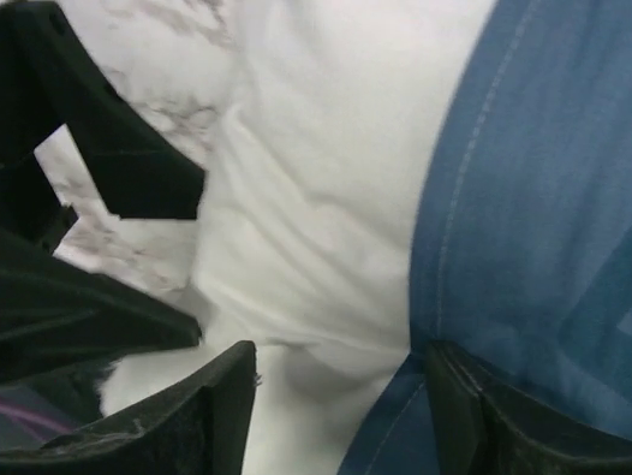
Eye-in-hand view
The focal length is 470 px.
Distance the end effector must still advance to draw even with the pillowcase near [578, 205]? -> 7 millimetres.
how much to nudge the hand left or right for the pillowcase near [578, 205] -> 59 millimetres right.
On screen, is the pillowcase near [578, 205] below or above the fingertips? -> Above.
